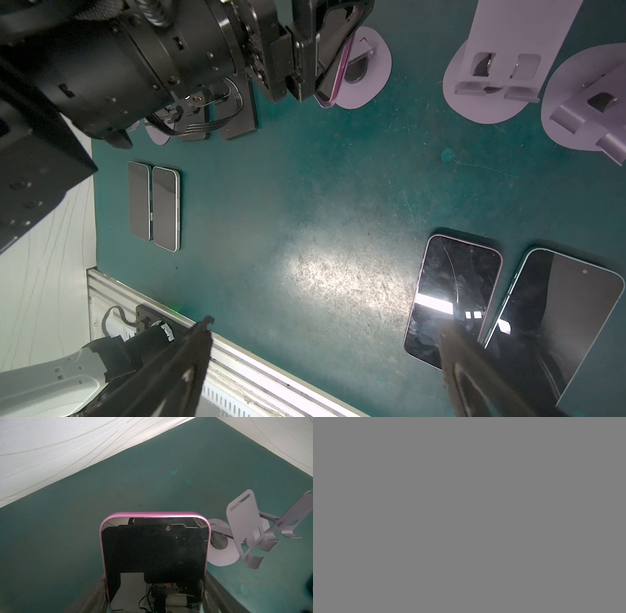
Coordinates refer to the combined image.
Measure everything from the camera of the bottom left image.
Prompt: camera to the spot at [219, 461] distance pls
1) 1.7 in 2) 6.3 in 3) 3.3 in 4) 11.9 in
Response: 4

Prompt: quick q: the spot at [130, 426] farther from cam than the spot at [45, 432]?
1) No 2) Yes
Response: 2

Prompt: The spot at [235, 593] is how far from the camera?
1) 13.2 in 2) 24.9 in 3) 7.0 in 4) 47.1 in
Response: 3

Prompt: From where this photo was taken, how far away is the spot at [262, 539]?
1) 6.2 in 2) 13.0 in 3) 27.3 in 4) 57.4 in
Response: 1

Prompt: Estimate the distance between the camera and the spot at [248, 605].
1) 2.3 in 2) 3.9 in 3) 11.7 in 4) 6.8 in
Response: 4

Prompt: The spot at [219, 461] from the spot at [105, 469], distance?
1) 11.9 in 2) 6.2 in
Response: 1

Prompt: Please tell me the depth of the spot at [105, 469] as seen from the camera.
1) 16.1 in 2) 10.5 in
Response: 2

